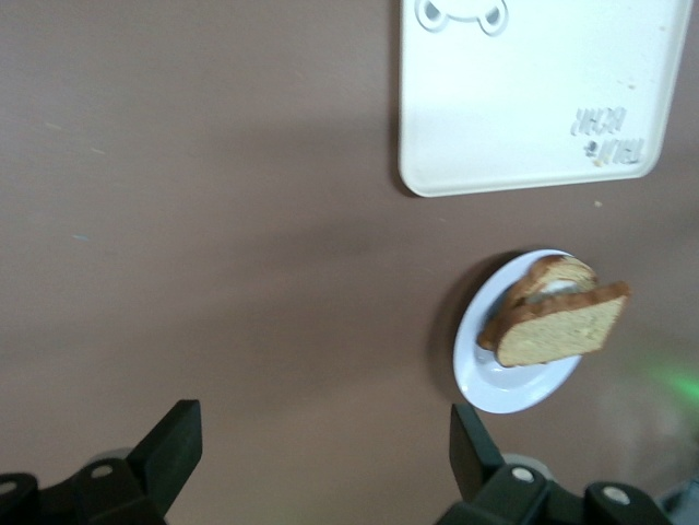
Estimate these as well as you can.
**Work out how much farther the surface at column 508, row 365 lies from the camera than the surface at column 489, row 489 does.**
The surface at column 508, row 365 is more remote from the camera than the surface at column 489, row 489 by 41.3 cm.

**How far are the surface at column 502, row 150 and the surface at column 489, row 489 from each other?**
In the real scene, the surface at column 502, row 150 and the surface at column 489, row 489 are separated by 42.7 cm, point to point.

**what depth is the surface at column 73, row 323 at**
In this image, the depth of the surface at column 73, row 323 is roughly 35.6 cm.

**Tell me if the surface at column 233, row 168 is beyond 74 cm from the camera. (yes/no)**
no

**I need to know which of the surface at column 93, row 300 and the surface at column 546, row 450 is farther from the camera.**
Depth comparison of the surface at column 93, row 300 and the surface at column 546, row 450: the farther is the surface at column 546, row 450.

